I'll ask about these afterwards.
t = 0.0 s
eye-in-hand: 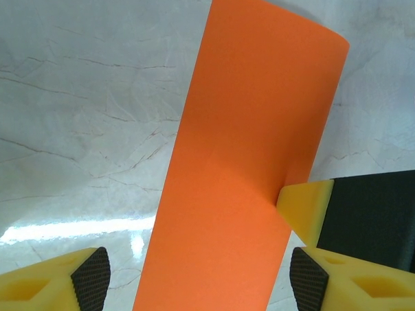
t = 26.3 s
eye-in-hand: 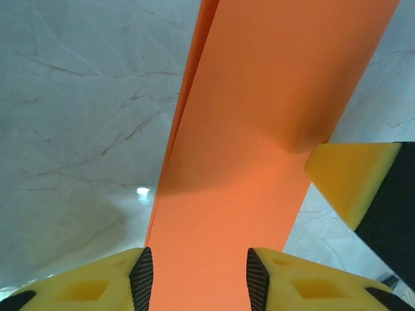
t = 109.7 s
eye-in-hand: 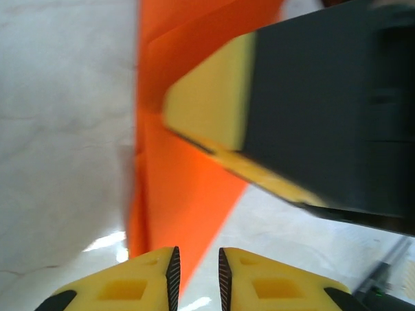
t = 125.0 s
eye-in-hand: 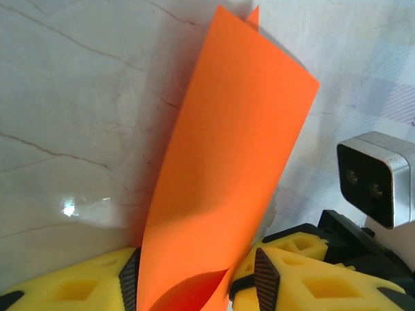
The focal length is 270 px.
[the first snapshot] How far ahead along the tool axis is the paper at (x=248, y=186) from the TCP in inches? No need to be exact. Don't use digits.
three inches

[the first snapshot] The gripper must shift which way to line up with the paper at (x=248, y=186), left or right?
right

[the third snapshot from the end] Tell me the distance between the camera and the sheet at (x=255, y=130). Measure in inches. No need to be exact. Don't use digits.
four inches

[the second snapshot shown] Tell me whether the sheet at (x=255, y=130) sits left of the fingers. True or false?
false

